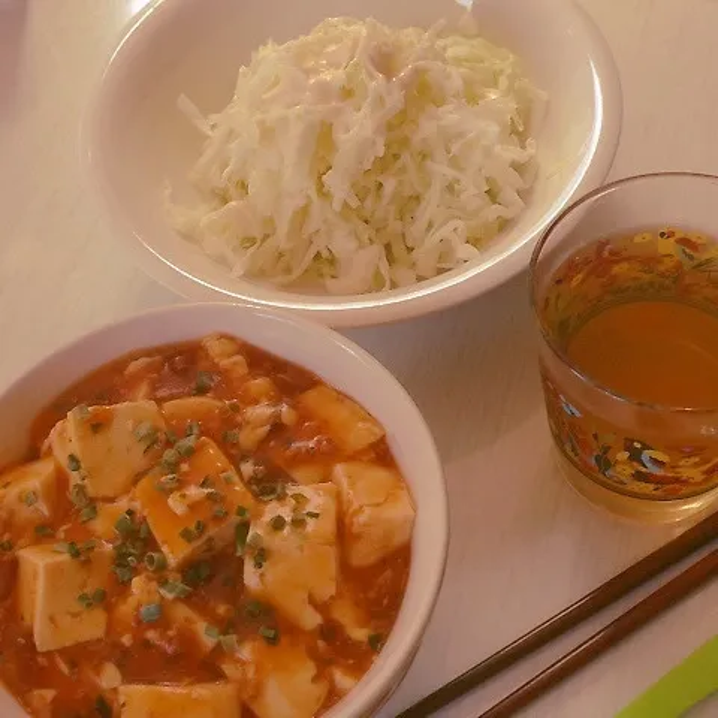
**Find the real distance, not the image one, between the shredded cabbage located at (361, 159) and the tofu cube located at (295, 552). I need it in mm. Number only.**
162

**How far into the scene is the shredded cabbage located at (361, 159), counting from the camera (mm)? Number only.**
495

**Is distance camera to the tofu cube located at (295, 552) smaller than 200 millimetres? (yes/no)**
no

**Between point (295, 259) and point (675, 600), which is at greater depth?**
point (295, 259)

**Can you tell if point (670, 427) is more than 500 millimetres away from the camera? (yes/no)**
no

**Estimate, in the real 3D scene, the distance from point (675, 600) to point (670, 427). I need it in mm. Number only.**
58

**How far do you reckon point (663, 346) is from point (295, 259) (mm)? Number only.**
135

